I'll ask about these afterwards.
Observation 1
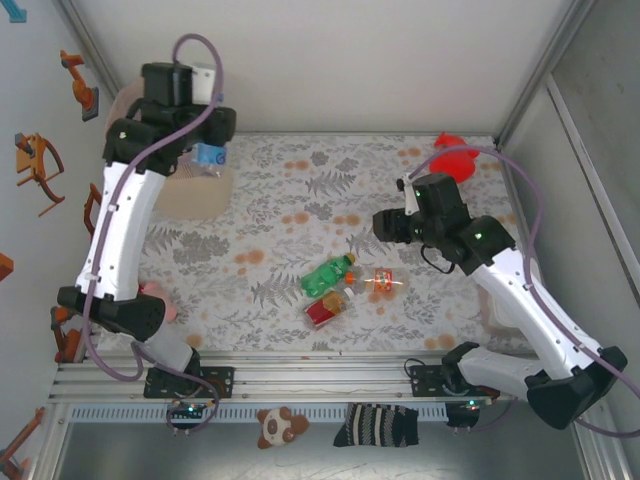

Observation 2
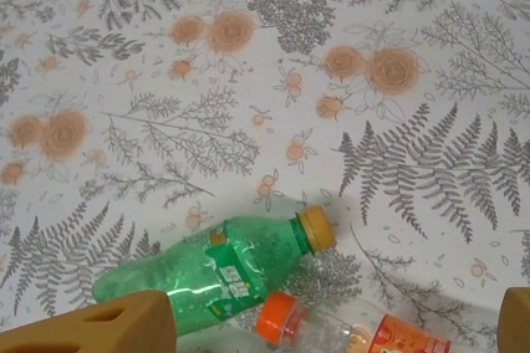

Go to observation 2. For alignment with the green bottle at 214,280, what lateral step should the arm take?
Left by 7.4 cm.
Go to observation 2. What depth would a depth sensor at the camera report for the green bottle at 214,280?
30.3 cm.
